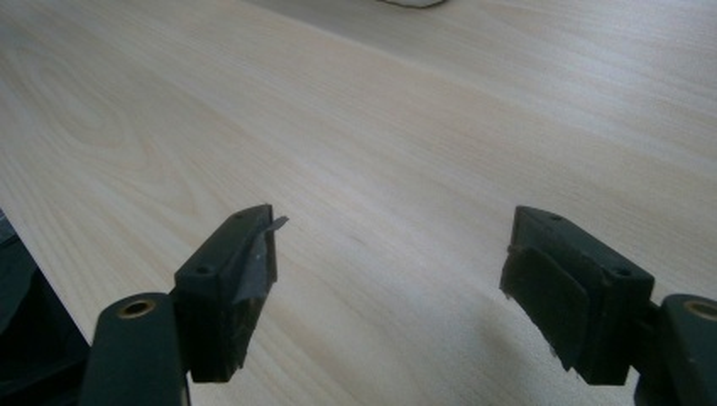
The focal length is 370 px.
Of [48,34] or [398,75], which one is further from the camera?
[48,34]

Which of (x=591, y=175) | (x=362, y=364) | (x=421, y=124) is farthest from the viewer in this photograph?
(x=421, y=124)

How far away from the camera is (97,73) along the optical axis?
0.243m

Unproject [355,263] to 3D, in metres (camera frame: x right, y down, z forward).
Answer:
(-0.001, 0.023, 0.142)

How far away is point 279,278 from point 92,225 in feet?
0.339

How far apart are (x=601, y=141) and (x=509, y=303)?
82 mm

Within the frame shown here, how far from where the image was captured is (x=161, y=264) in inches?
6.16

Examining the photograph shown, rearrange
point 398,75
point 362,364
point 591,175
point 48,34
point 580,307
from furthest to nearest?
point 48,34
point 398,75
point 591,175
point 362,364
point 580,307

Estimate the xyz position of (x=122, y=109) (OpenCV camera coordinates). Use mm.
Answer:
(-141, -56, 218)

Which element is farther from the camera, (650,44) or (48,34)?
(48,34)

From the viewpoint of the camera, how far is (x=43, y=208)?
0.187m

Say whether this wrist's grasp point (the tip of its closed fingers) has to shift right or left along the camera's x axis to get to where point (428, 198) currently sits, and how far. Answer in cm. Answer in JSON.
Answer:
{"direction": "right", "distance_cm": 2.0}

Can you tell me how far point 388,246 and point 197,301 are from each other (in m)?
0.088

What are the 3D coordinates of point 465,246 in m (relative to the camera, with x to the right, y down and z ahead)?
(0.041, 0.016, 0.138)

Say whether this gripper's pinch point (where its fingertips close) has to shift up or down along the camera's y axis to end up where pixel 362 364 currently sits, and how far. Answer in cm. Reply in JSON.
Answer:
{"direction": "down", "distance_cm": 4.7}

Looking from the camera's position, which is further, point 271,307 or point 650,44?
point 650,44

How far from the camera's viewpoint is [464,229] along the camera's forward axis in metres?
0.142

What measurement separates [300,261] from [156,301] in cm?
8.2

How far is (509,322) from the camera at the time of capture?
0.399ft

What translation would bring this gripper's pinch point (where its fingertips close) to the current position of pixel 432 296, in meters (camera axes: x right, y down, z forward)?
(0.018, 0.027, 0.018)

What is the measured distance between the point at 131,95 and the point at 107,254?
0.361 ft

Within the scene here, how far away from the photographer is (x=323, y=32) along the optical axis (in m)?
0.222

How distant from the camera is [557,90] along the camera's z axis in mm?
169

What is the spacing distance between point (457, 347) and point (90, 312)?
146 mm

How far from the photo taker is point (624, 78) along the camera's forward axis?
165 mm

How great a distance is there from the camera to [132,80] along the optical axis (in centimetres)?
23.2

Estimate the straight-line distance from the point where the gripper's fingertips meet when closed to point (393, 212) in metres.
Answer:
0.039
